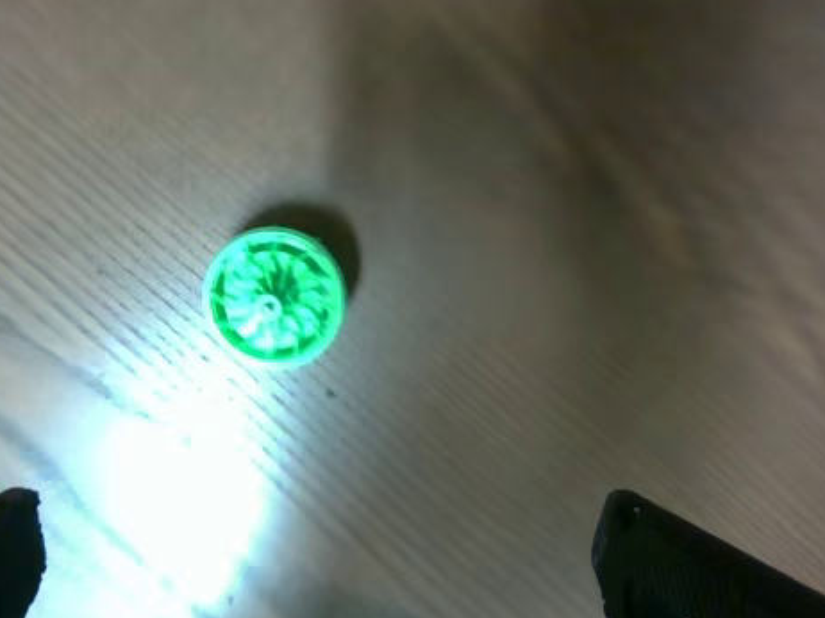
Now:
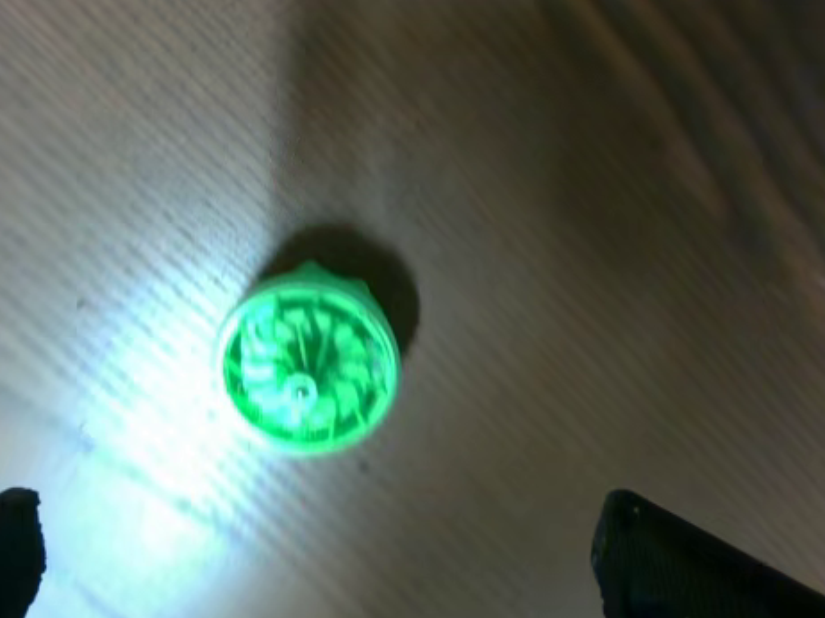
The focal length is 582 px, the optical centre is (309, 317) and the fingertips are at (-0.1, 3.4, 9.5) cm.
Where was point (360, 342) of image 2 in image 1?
[312, 273]
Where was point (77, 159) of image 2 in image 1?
[96, 159]
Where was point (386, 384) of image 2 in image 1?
[336, 305]
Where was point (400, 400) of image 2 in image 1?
[351, 326]
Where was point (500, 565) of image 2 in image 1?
[453, 475]
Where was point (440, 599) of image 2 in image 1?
[405, 510]
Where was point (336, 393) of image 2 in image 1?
[298, 315]
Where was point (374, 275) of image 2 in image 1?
[325, 233]
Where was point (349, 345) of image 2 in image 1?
[304, 275]
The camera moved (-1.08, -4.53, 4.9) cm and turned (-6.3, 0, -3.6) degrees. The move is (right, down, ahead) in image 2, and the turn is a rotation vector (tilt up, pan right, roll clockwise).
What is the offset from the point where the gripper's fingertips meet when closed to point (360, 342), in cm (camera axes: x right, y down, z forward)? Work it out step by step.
Match in image 1: (312, 273)
Lens distortion: small
Corrected for the turn = (312, 273) rotated by (6.3, 0, 3.6) degrees = (317, 208)
Parallax in y = 208 - 342 = -134 px
Pixels from centre = 208 - 317 = -109 px
Depth = (focal length * move down - pixels from centre * move ahead) / parallax = (582 * (-4.53) - (-109) * 4.9) / (-134) = (-2636.46 - (-534.1)) / (-134) = -2102.36 / (-134) = 15.7 cm
Right of the camera = (x - centre x) * depth / focal length = (360 - 309) * 15.7 / 582 = 1.4 cm
Down from the camera = (y - centre y) * depth / focal length = (342 - 317) * 15.7 / 582 = 0.7 cm
From the fingertips = (right, down, depth) - fingertips = (1.4, 0.7, 15.7) - (-0.1, 3.4, 9.5) = (1.5, -2.7, 6.2) cm
Between the fingers? no
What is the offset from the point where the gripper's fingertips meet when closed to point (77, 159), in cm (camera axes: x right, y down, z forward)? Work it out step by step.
Match in image 1: (96, 159)
Lens distortion: small
Corrected for the turn = (96, 159) rotated by (6.3, 0, 3.6) degrees = (101, 74)
Parallax in y = 74 - 159 = -85 px
Pixels from centre = 74 - 317 = -243 px
Depth = (focal length * move down - pixels from centre * move ahead) / parallax = (582 * (-4.53) - (-243) * 4.9) / (-85) = (-2636.46 - (-1190.7)) / (-85) = -1445.76 / (-85) = 17.0 cm
Right of the camera = (x - centre x) * depth / focal length = (77 - 309) * 17.0 / 582 = -6.8 cm
Down from the camera = (y - centre y) * depth / focal length = (159 - 317) * 17.0 / 582 = -4.6 cm
From the fingertips = (right, down, depth) - fingertips = (-6.8, -4.6, 17.0) - (-0.1, 3.4, 9.5) = (-6.7, -8.0, 7.5) cm
Between the fingers? no
